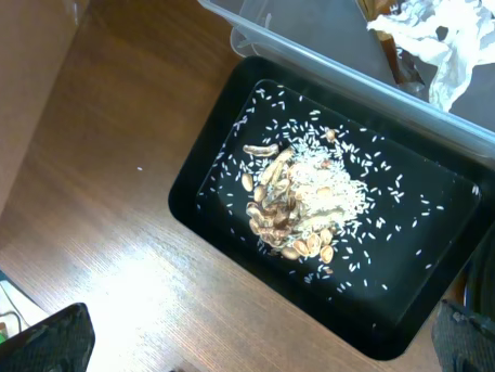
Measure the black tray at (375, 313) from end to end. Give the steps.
Real size ≈ 28.1 cm
Edges: (198, 139), (454, 276)
Size in the image = √((454 − 198)² + (276 − 139)²) = 290 px
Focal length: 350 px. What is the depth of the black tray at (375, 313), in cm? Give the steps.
Depth = focal length × real size ÷ size in the image = 350 × 28.1 ÷ 290 = 33.9 cm
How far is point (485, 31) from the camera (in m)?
0.278
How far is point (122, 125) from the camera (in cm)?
45.2
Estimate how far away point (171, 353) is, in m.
0.418
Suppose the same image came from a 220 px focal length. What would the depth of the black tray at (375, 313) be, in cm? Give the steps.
Depth = focal length × real size ÷ size in the image = 220 × 28.1 ÷ 290 = 21.3 cm
